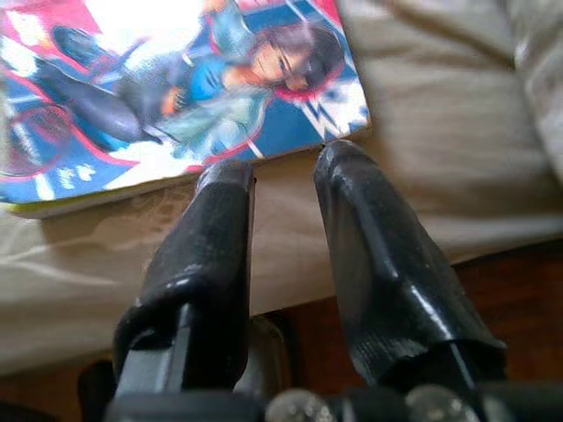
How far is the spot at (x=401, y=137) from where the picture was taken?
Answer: 18.7 cm from the camera.
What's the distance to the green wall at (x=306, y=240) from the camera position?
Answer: No green wall in view, so I can't say.
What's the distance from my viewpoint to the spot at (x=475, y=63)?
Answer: About 19.0 cm.
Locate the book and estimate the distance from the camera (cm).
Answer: (x=177, y=79), 20.6 cm
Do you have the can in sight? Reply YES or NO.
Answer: NO
